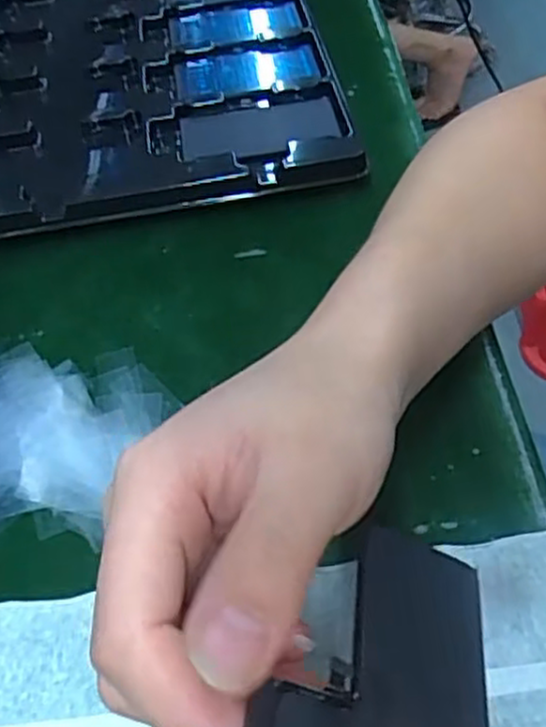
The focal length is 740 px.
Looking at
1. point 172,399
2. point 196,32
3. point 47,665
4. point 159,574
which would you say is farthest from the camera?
point 196,32

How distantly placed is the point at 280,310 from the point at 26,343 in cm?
11.8

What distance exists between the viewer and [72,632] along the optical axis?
270 millimetres

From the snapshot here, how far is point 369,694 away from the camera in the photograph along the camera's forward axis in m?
0.168

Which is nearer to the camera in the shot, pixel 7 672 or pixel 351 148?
pixel 7 672

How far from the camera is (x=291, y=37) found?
449 millimetres

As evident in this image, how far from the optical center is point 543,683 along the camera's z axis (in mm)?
243

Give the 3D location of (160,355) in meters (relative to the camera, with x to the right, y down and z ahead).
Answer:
(-0.051, -0.004, 0.340)

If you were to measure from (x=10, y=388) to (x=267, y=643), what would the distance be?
0.226 meters

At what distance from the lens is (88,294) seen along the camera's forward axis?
36.2cm

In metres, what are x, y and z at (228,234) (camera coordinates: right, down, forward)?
(-0.023, -0.066, 0.375)

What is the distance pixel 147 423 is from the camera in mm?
318

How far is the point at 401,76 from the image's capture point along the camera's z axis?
0.453 m

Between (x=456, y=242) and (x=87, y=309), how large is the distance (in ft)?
0.597

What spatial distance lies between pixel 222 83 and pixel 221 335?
180 mm

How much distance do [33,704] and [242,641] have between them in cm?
15.1

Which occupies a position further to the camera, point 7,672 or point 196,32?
point 196,32

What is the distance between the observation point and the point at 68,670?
0.264 metres

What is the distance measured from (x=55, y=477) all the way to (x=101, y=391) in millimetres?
42

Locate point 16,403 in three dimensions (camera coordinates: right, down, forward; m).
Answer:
(-0.110, 0.017, 0.328)

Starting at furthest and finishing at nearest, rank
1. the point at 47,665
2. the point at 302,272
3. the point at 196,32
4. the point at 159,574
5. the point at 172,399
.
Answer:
the point at 196,32 > the point at 302,272 > the point at 172,399 > the point at 47,665 > the point at 159,574

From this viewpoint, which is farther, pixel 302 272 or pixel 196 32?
pixel 196 32

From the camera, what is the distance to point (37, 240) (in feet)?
1.242
